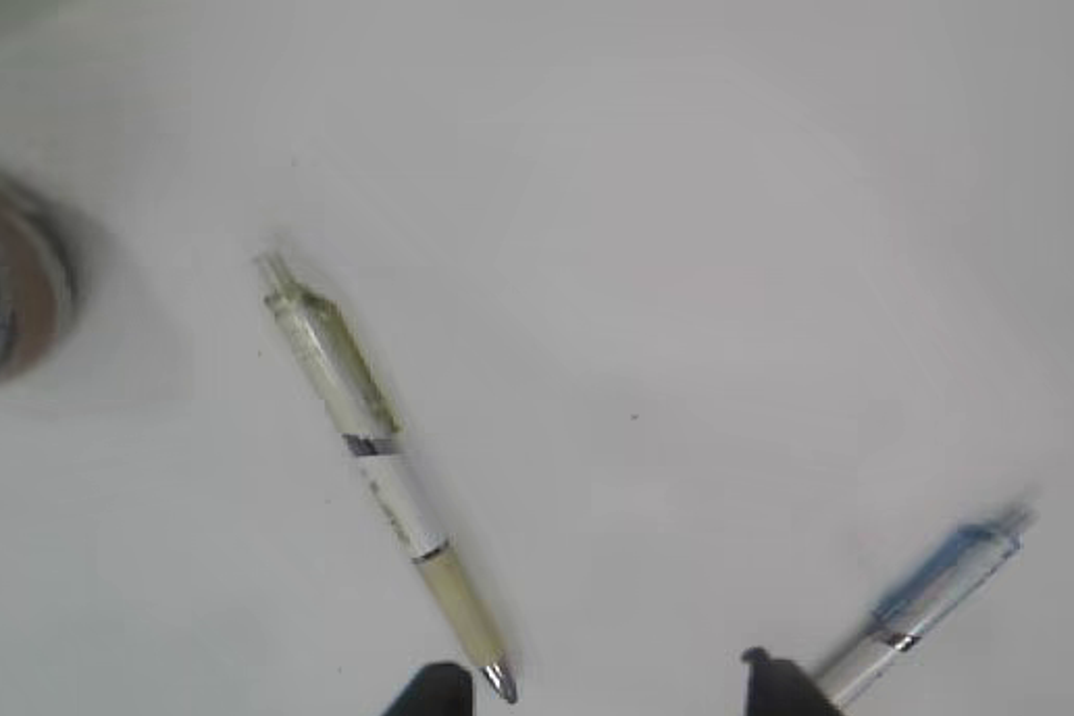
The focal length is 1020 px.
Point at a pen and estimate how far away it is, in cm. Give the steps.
Location: (321, 338)
Edges: (271, 252), (517, 689)
Apparent span = √((517 - 271)² + (689 - 252)²) = 501 px
True span ≈ 14.6 cm
Distance from the camera = focal length · true span / apparent span = 1020 · 14.6 / 501 = 29.7 cm
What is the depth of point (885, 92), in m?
0.298
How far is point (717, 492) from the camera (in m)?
0.314
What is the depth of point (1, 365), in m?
0.239
